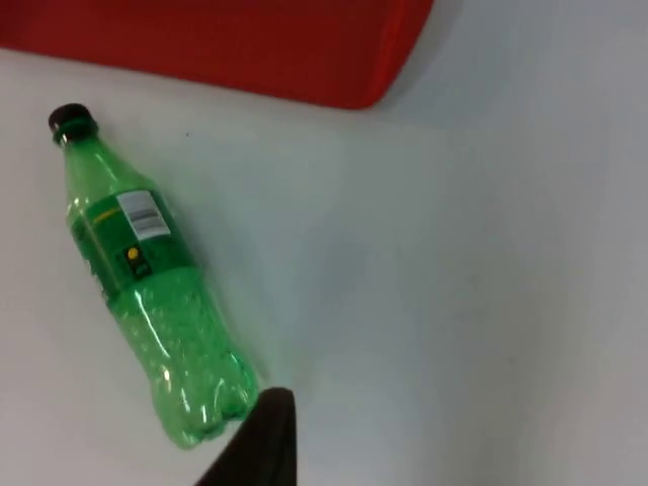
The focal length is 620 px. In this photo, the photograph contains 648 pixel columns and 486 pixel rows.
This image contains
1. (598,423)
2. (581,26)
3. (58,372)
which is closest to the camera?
(598,423)

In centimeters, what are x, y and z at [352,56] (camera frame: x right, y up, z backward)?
(2.3, 15.5, -46.8)

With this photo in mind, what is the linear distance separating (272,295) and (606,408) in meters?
0.23

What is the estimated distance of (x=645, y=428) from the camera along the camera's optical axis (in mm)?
388

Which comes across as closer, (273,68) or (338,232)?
(338,232)

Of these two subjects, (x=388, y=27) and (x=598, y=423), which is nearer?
(x=598, y=423)

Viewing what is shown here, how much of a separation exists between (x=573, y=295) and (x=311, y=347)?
0.583 ft

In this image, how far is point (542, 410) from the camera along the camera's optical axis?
15.58 inches

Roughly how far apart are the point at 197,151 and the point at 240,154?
1.27 inches

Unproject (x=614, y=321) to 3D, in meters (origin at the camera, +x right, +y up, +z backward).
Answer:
(0.190, -0.040, -0.406)

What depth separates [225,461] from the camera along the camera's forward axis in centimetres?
9.0

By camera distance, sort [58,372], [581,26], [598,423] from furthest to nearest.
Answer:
[581,26] > [58,372] > [598,423]

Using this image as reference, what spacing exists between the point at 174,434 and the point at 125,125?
23.7 cm

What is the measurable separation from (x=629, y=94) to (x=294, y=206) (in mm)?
252

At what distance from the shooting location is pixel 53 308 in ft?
1.44

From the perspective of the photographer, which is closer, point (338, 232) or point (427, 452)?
point (427, 452)

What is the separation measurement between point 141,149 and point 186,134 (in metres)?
0.04

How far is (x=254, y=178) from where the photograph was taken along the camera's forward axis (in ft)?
1.48

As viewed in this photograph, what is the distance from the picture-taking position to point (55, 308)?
44.0 centimetres

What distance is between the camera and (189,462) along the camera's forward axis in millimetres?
406

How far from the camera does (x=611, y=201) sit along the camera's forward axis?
426 mm

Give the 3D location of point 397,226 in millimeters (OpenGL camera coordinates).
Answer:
(53, 24, -434)

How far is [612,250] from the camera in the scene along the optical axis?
0.42 meters
